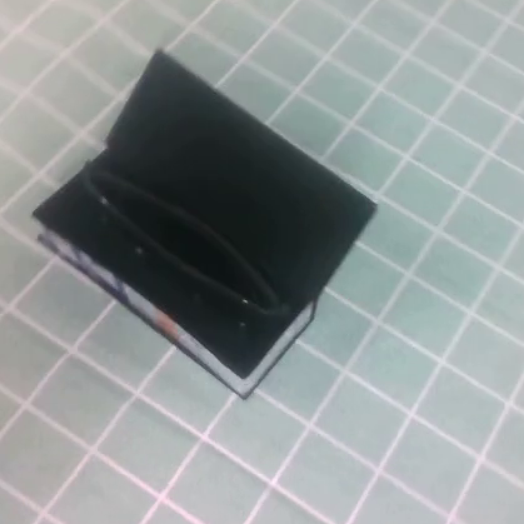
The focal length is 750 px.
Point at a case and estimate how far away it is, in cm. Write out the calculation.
Location: (251, 190)
Opposite edges: (105, 144), (316, 306)
Span in the image = sqrt((316 - 105)^2 + (306 - 144)^2) = 266 px
Actual span: about 16.4 cm
Distance from the camera = focal length * actual span / span in the image = 750 * 16.4 / 266 = 46.2 cm
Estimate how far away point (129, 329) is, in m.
0.456
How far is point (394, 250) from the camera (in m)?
0.504
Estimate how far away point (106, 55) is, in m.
0.548
